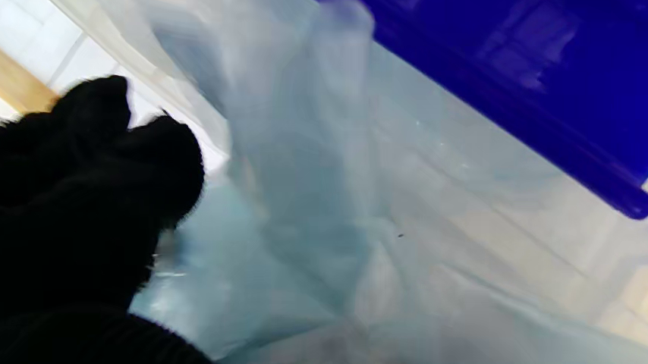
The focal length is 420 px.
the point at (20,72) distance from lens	421 mm.
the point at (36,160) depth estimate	149 mm.
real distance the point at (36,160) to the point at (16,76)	364 mm.
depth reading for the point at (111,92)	180 mm.
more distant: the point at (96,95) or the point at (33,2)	The point at (33,2).
